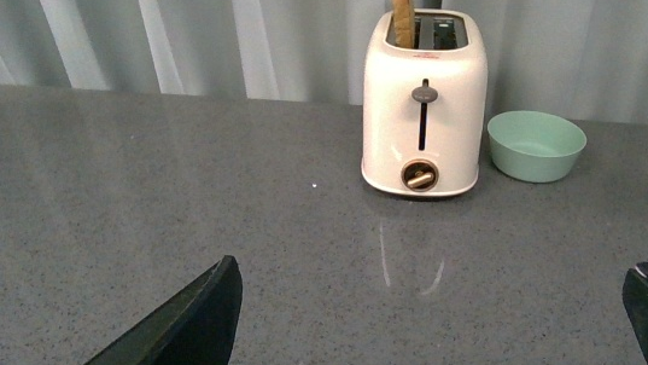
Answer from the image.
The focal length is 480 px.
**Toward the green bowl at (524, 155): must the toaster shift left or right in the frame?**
Right

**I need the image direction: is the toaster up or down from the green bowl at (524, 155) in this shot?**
Up

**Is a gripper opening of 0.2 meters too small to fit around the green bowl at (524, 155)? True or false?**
False

